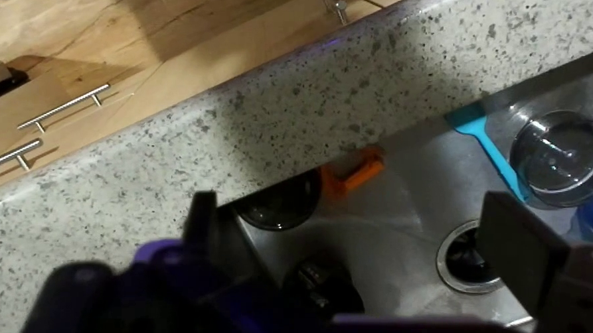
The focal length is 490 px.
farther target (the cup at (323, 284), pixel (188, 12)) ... pixel (188, 12)
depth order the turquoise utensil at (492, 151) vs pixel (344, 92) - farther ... the turquoise utensil at (492, 151)
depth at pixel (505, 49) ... 0.38 meters
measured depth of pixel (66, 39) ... 1.20 meters
